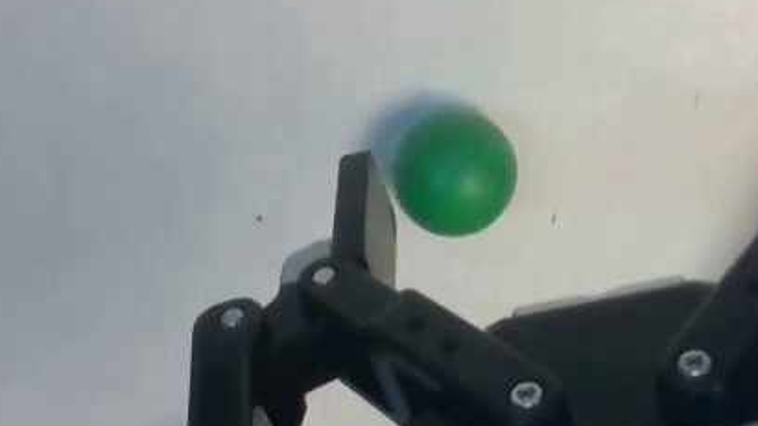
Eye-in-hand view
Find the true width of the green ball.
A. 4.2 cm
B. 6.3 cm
A. 4.2 cm
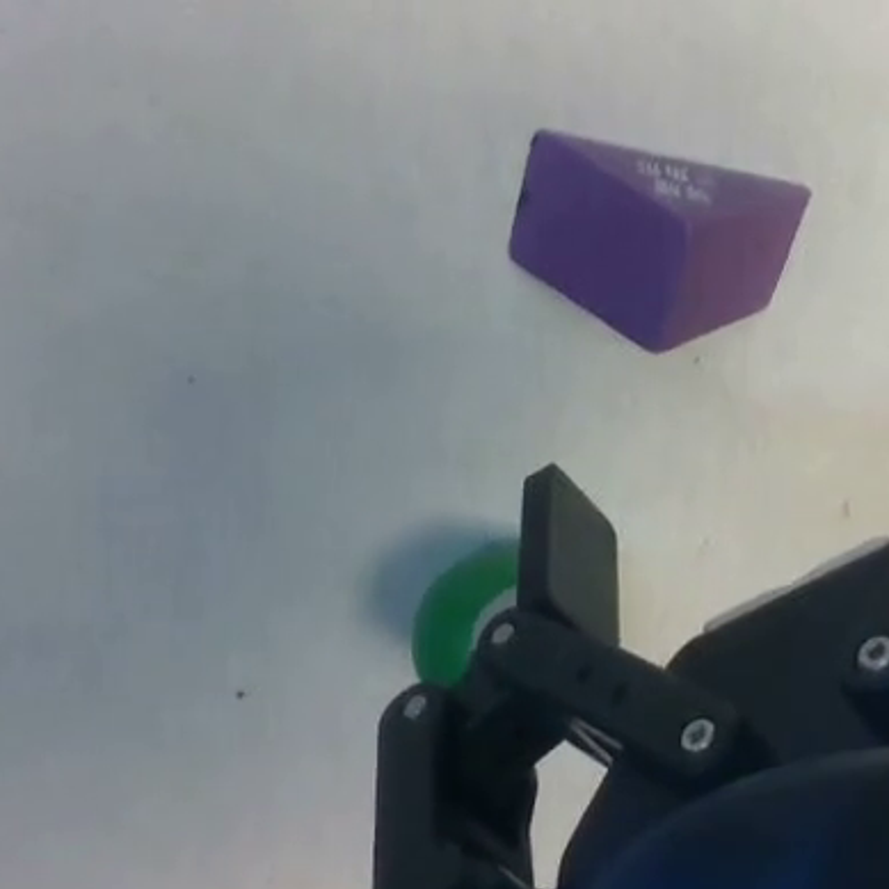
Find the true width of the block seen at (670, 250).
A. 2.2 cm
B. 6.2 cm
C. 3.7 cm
C. 3.7 cm
